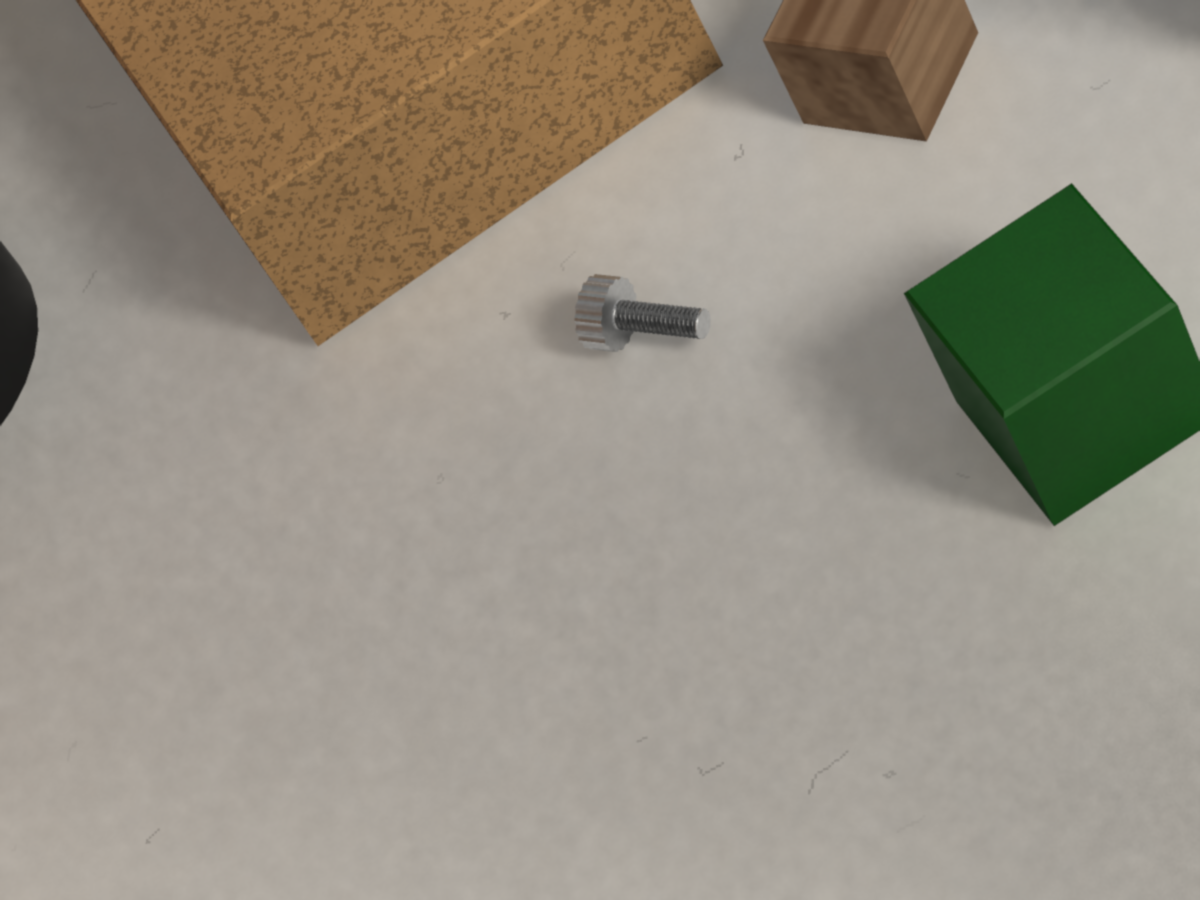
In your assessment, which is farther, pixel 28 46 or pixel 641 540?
pixel 28 46

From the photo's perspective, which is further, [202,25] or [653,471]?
[202,25]

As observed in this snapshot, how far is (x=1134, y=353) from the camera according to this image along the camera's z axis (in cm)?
66.2

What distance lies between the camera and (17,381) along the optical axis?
2.593ft

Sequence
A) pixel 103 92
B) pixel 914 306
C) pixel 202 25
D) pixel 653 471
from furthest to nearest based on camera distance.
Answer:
pixel 103 92 → pixel 202 25 → pixel 653 471 → pixel 914 306

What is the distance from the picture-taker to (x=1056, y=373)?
659mm

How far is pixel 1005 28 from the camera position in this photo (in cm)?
75.5

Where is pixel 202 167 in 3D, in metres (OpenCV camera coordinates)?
(-0.076, -0.054, 0.747)

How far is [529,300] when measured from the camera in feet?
2.486

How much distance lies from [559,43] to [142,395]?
112 mm

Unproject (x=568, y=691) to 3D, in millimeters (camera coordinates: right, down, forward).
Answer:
(-6, 44, 701)

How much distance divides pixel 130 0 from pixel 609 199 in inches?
4.17

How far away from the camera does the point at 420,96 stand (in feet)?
2.430

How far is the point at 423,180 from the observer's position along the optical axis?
75.5 cm

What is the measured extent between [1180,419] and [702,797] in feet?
0.350

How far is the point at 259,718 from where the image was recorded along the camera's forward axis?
2.371ft

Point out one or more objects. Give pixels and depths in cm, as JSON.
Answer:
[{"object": "bolt", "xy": [624, 315], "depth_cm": 73.5}]
